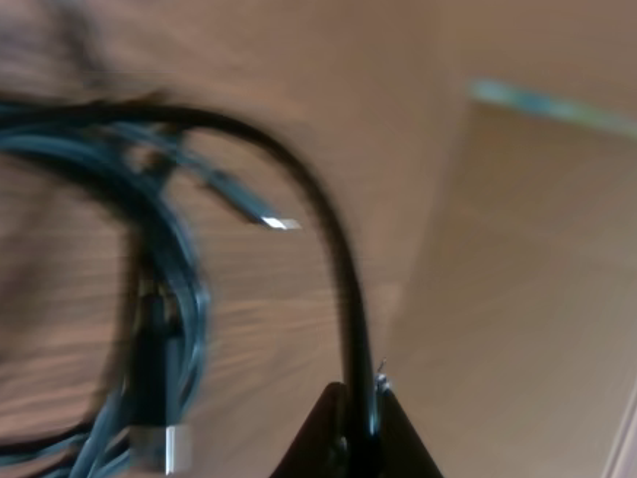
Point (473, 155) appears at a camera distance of 846mm.
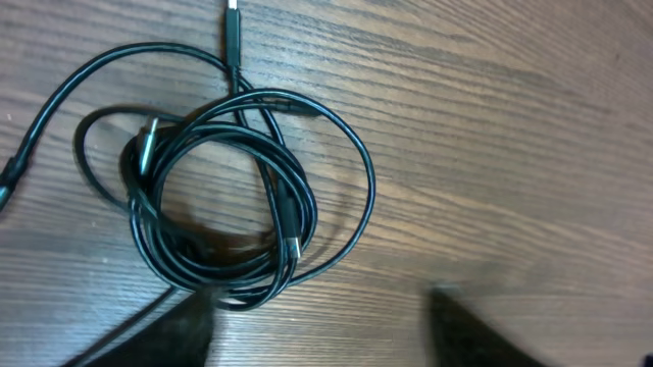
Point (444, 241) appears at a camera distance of 281mm.
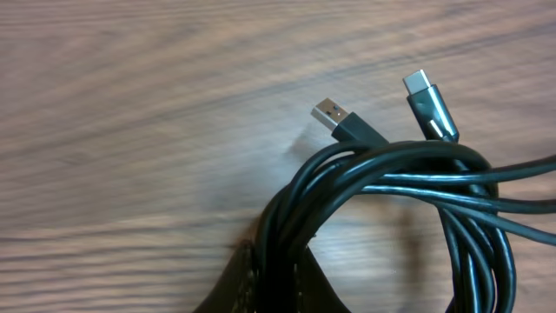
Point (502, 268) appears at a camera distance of 105mm.
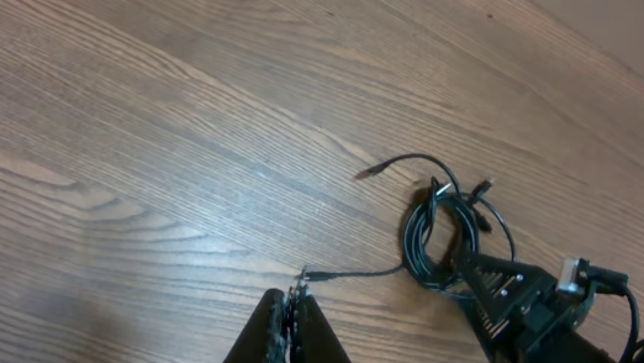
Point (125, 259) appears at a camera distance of 373mm.
